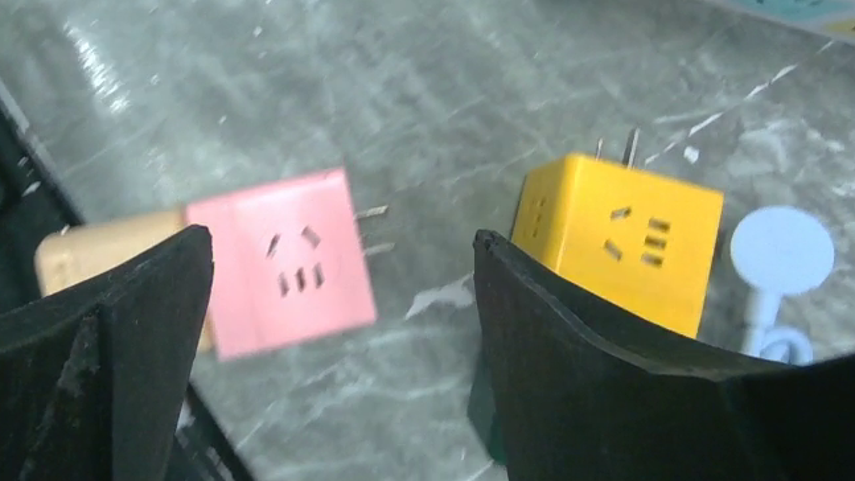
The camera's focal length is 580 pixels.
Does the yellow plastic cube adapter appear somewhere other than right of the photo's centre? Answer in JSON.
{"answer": "no"}
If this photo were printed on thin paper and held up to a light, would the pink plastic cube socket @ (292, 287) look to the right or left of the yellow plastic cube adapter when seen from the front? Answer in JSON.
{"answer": "left"}
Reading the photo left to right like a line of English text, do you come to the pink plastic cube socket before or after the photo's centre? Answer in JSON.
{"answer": "before"}
